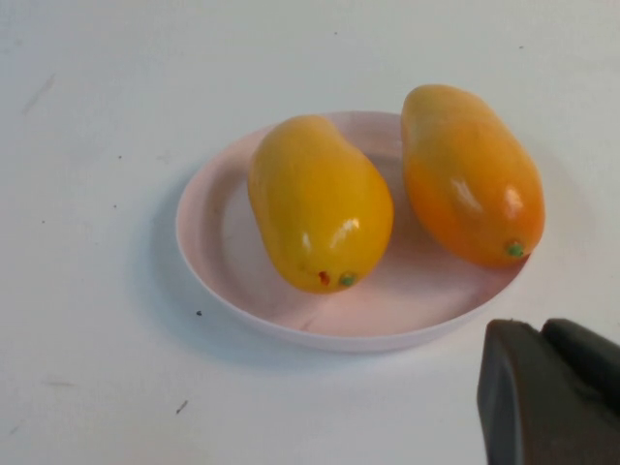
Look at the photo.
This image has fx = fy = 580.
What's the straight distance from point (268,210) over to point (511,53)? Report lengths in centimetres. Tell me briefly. roughly 30.1 centimeters
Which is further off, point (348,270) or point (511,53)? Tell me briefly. Point (511,53) sits farther back.
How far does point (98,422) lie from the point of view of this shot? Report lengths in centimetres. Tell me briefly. Point (98,422) sits about 23.9 centimeters away.
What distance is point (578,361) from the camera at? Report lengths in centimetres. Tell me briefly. The camera is 9.3 centimeters from point (578,361).
